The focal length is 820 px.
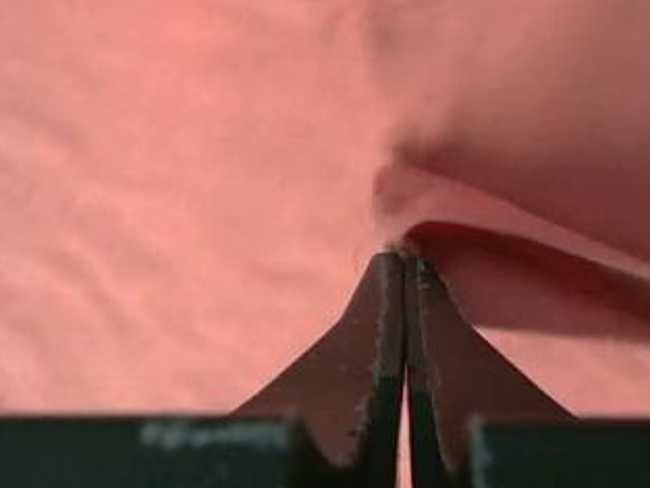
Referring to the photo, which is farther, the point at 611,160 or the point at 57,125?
the point at 57,125

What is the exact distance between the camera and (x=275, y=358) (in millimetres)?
245

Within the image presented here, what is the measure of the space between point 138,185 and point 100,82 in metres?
0.032

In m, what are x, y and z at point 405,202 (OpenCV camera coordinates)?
(0.018, -0.009, 0.176)

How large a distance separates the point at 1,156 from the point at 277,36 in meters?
0.138

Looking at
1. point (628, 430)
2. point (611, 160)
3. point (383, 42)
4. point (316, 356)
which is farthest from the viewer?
point (383, 42)

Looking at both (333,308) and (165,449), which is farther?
(333,308)

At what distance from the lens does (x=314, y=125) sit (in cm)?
20.0

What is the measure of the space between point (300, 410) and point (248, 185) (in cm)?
14.5

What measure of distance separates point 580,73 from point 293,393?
0.096 meters

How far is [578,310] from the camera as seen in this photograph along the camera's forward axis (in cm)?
16.9

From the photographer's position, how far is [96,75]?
24.2 centimetres

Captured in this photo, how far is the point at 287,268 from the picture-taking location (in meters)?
0.227

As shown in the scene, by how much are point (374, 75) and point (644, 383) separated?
8.9 centimetres

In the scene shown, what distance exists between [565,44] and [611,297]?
5.3 centimetres

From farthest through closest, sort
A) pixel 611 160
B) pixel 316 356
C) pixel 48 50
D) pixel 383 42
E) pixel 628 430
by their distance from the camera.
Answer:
pixel 48 50 > pixel 383 42 > pixel 611 160 > pixel 316 356 > pixel 628 430

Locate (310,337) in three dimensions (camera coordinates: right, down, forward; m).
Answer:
(-0.004, 0.026, 0.233)

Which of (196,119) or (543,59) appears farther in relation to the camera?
(196,119)

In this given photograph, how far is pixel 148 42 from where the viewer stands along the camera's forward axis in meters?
0.223

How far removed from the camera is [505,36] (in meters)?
0.158

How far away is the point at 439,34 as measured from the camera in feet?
0.551

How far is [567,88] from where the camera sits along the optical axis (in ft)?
0.507

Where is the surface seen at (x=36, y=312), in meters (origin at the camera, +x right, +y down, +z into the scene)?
(-0.106, 0.025, 0.318)
